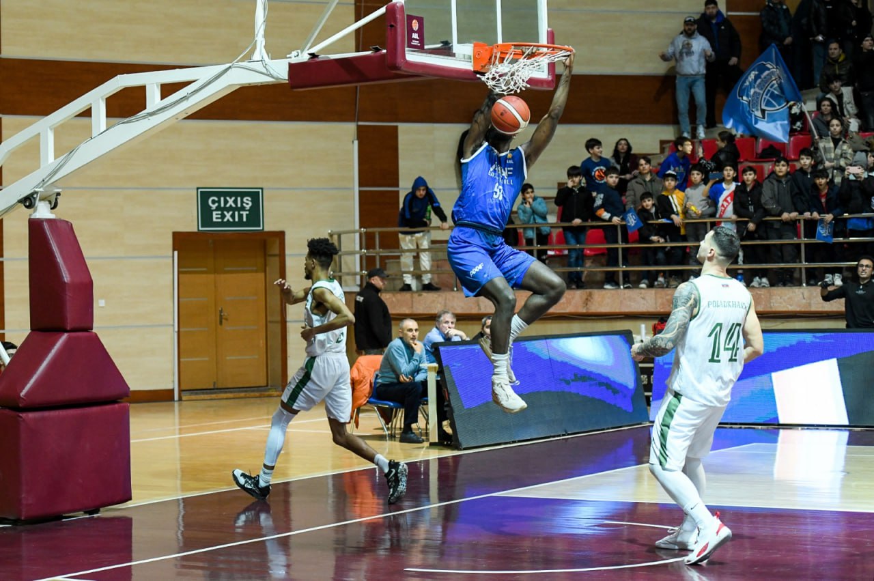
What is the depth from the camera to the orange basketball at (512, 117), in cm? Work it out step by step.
Opposite edges: (490, 115), (530, 115)
Actual span across the view ≈ 25.8 cm
Span in the image = 530 - 490 = 40 px
Focal length ≈ 1150 px
Depth = focal length · actual span / span in the image = 1150 · 25.8 / 40 = 741.8 cm
